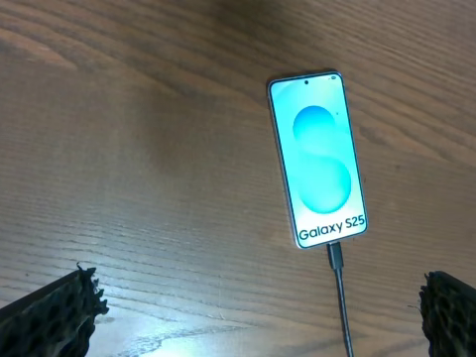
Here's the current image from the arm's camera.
- Give me the depth of the phone. Answer in centimeters.
= 27.4
- How long is the phone at its longest point, in centimeters?
= 14.5
